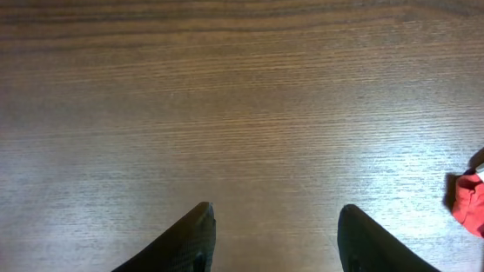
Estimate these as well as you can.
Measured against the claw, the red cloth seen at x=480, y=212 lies right.
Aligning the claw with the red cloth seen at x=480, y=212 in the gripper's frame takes 7 inches right and 4 inches down.
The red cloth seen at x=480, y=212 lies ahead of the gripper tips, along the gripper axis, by 4 inches.
